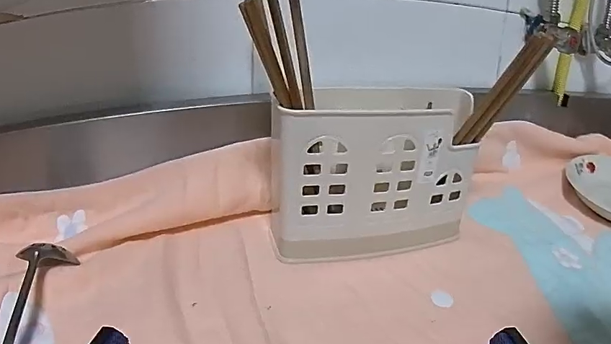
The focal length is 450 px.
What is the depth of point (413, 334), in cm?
32.6
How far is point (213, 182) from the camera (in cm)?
42.8
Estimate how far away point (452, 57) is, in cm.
50.9
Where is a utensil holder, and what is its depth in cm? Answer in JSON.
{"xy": [369, 174], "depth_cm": 36.8}
